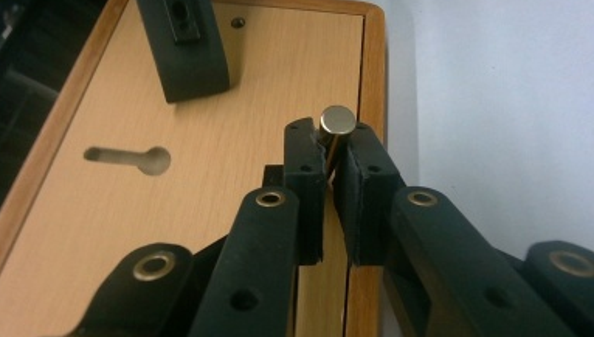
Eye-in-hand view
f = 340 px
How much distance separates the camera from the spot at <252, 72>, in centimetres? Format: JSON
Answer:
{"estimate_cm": 13.2}
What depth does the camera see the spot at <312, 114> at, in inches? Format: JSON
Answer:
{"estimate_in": 4.9}
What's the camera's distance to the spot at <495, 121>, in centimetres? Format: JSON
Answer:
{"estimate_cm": 11.5}
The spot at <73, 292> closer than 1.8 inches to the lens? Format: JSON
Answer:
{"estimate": false}
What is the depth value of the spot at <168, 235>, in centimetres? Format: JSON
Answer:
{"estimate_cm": 10.2}
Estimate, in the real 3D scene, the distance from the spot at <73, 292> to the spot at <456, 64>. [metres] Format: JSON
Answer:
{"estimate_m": 0.153}
